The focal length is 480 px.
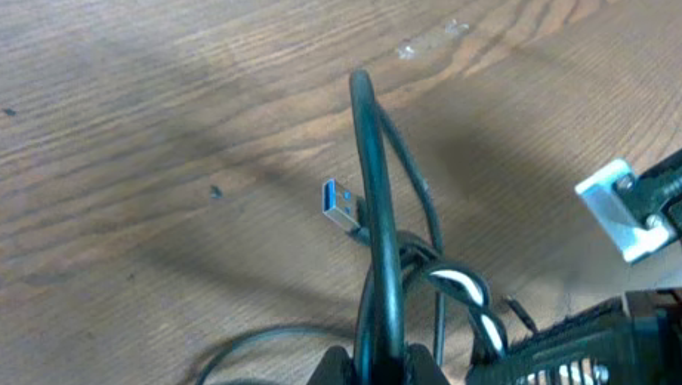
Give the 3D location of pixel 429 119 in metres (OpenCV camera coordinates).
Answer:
(0.073, -0.060, 0.390)

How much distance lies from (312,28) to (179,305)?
9.41 inches

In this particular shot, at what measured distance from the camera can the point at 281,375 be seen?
29.2 centimetres

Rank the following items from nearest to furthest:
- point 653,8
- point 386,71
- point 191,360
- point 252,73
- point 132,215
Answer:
1. point 191,360
2. point 132,215
3. point 252,73
4. point 386,71
5. point 653,8

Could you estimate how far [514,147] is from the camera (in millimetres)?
398

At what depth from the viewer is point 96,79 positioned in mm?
342

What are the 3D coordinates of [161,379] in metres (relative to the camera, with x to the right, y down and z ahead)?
(-0.102, 0.107, 0.279)

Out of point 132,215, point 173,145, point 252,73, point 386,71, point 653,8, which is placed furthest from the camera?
point 653,8

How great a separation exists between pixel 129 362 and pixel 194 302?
0.047 metres

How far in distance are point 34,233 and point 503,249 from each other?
0.312 m

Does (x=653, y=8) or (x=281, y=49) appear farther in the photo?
(x=653, y=8)

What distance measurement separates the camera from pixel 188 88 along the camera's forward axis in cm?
35.5

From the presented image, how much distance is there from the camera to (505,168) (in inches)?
15.26

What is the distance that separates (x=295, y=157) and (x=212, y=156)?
5.7 cm

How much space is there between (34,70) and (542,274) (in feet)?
1.267

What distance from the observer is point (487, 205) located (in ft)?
1.215

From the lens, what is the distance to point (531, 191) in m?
0.384

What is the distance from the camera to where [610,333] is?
0.179 m

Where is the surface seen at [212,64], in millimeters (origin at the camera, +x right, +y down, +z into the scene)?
(-94, -95, 366)

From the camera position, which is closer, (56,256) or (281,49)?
(56,256)

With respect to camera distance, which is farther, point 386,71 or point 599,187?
point 386,71

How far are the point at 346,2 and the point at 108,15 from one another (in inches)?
7.31

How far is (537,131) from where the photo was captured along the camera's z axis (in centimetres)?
41.1
